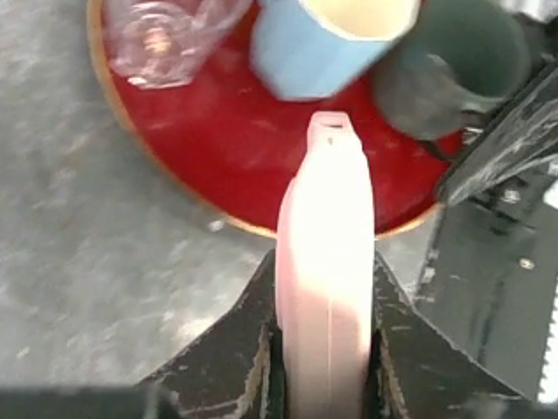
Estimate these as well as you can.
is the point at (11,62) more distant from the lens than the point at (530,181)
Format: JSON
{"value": false}
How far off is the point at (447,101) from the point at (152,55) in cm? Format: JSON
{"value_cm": 19.8}
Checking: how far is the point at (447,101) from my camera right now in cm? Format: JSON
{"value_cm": 46.1}
